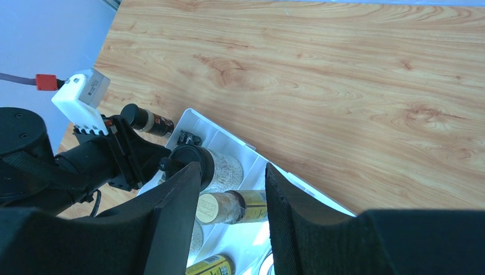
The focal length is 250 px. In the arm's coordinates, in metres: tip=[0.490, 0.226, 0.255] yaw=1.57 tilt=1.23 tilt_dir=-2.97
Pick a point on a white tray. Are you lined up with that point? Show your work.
White tray: at (239, 240)
Going straight down, the gripper lands at: (305, 196)
Error right in the picture ≈ -0.104 m
Error up in the picture ≈ -0.062 m
Picture right, in the arm's axes = (cos(yaw), sin(yaw)) = (cos(1.57), sin(1.57)) = (0.001, 1.000)
Picture up, in the arm's axes = (-sin(yaw), cos(yaw)) = (-1.000, 0.001)
Move = error right × picture right + error up × picture up = -0.104 × (0.001, 1.000) + (-0.062) × (-1.000, 0.001) = (0.062, -0.104) m
Goal = tip + move = (0.490, 0.226) + (0.062, -0.104) = (0.552, 0.122) m
Distance to move = √(0.062² + (-0.104)²) = 0.121 m
Lined up (within 0.02 m)? 0.121 ≥ 0.02, so no
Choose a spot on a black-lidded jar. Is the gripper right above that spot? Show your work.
Black-lidded jar: at (145, 121)
Going straight down, the gripper lands at: (305, 196)
Error right in the picture ≈ -0.234 m
Error up in the picture ≈ 0.120 m
Picture right, in the arm's axes = (cos(yaw), sin(yaw)) = (cos(1.57), sin(1.57)) = (0.001, 1.000)
Picture up, in the arm's axes = (-sin(yaw), cos(yaw)) = (-1.000, 0.001)
Move = error right × picture right + error up × picture up = -0.234 × (0.001, 1.000) + 0.120 × (-1.000, 0.001) = (-0.120, -0.234) m
Goal = tip + move = (0.490, 0.226) + (-0.120, -0.234) = (0.370, -0.008) m
Distance to move = √((-0.120)² + (-0.234)²) = 0.263 m
Lined up (within 0.02 m)? 0.263 ≥ 0.02, so no
